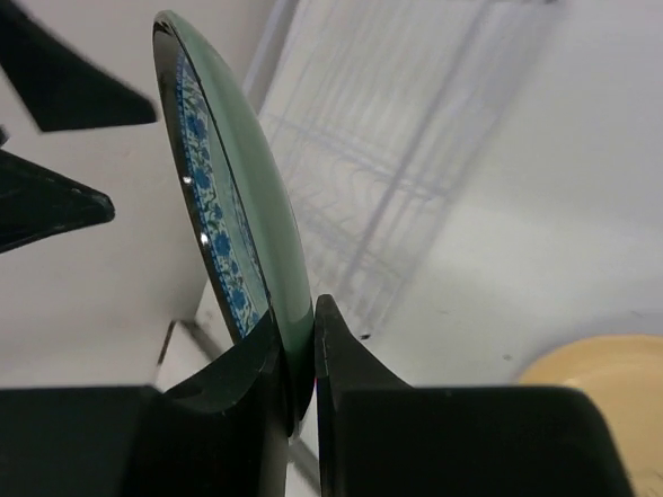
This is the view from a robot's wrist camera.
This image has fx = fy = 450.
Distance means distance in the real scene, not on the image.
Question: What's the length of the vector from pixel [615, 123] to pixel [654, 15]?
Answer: About 8.1cm

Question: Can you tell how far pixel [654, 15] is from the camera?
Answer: About 32.6cm

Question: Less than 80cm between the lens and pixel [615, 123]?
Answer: Yes

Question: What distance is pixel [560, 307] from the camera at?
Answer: About 33.8cm

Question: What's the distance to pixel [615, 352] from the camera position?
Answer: About 28.8cm

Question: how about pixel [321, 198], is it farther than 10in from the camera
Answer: Yes

